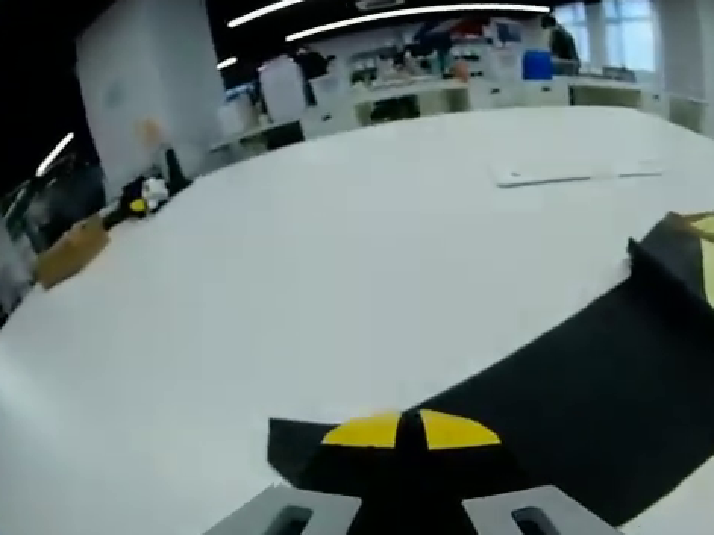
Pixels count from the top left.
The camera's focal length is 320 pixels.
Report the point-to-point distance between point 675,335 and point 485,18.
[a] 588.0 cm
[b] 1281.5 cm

a

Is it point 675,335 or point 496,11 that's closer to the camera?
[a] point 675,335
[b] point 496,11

a

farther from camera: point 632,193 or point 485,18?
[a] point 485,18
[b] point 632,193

a

